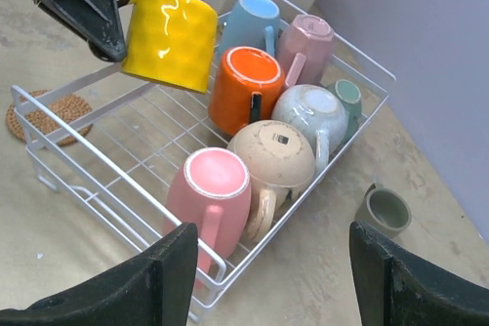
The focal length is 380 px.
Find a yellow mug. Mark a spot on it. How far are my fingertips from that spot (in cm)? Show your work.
Where the fingertips would meet: pixel (273, 228), depth ≈ 15.0 cm
Yellow mug: pixel (170, 38), depth ≈ 35.9 cm
Ahead = object depth - fingertip depth = 35.9 - 15.0 = 20.9 cm
Right of the fingertips ≈ -9.8 cm
Down from the fingertips ≈ -15.6 cm
Straight-line distance = sqrt(ahead^2 + right^2 + down^2) = sqrt(20.9^2 + (-9.8)^2 + (-15.6)^2) = 27.9 cm
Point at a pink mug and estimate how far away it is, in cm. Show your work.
Pixel: (209, 194)
Edge pixels: (183, 165), (245, 221)
Size in pixels = sqrt((245 - 183)^2 + (221 - 165)^2) = 84 px
Real size ≈ 7.4 cm
Distance = focal length * real size / size in pixels = 380 * 7.4 / 84 = 33.5 cm
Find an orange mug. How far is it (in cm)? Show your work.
Pixel: (251, 77)
Edge pixels: (214, 84), (276, 101)
Size in pixels = sqrt((276 - 214)^2 + (101 - 84)^2) = 64 px
Real size ≈ 7.9 cm
Distance = focal length * real size / size in pixels = 380 * 7.9 / 64 = 46.9 cm
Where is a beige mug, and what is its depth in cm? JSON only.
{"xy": [274, 150], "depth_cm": 39.1}
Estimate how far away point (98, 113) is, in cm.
45.9
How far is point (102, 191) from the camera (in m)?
0.375
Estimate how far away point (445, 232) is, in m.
0.592
